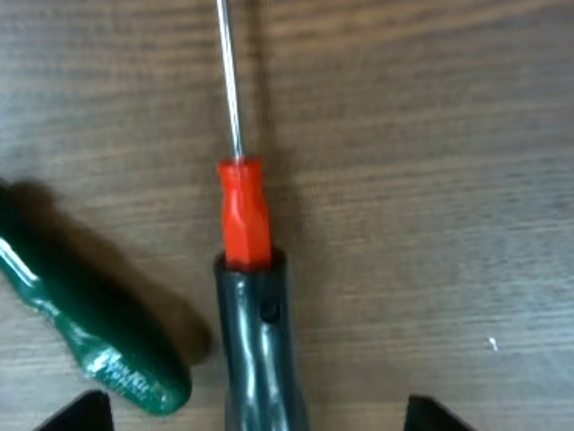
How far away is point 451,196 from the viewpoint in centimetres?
12.5

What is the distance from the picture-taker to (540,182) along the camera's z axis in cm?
12.4

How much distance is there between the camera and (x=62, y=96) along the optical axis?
0.115 m

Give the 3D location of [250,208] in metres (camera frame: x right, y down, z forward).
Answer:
(-0.008, -0.001, 0.110)

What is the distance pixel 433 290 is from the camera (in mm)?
134

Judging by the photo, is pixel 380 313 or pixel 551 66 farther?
pixel 380 313

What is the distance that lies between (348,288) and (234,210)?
42 mm

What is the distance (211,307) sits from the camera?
134mm

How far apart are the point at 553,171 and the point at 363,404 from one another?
81 mm

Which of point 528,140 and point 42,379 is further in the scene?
point 42,379

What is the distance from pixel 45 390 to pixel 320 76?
0.393ft

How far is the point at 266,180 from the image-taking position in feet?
0.403

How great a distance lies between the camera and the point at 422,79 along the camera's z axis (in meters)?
0.116

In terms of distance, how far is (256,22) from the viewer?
4.37 inches

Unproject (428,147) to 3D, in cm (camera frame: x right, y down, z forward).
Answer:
(3.3, -1.6, 12.1)

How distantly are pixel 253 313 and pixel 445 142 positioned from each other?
0.060m

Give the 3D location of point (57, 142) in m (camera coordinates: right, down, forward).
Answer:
(-0.056, -0.018, 0.119)

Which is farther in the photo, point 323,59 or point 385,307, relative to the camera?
point 385,307

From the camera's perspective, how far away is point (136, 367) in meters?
0.120

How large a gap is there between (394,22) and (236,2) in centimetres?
3.5
